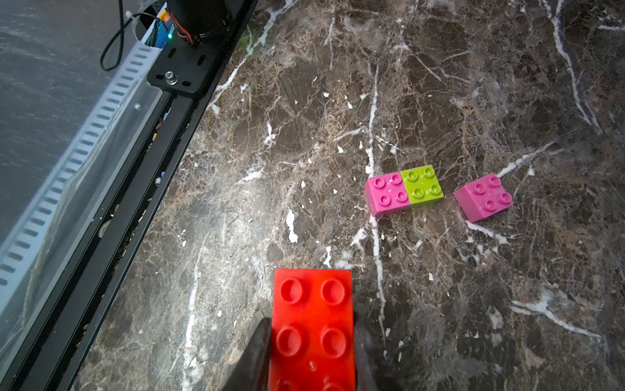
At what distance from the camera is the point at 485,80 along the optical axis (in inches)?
10.14

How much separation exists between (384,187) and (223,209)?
0.160 meters

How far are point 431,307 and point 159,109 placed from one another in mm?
348

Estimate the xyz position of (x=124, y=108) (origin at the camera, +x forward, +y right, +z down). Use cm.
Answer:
(25.7, -21.8, -10.2)

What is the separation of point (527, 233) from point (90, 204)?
435 millimetres

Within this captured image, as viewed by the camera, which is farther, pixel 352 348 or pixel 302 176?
pixel 302 176

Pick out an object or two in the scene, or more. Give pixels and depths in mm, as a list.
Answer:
- orange-red brick [313,297]: 84 mm

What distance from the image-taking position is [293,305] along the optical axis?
84 mm

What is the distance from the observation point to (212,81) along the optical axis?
0.268 metres

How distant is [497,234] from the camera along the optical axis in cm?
20.8

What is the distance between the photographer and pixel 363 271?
0.664 ft

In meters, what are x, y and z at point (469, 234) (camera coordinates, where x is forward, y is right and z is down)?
(0.209, 0.153, 0.029)

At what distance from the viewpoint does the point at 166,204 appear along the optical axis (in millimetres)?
227

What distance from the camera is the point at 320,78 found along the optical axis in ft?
0.870

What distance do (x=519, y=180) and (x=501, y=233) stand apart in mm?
60

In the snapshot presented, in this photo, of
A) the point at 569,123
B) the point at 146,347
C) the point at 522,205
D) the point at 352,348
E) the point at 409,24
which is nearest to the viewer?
the point at 352,348

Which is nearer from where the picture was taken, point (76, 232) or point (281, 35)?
point (76, 232)

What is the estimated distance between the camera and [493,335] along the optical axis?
0.608 ft
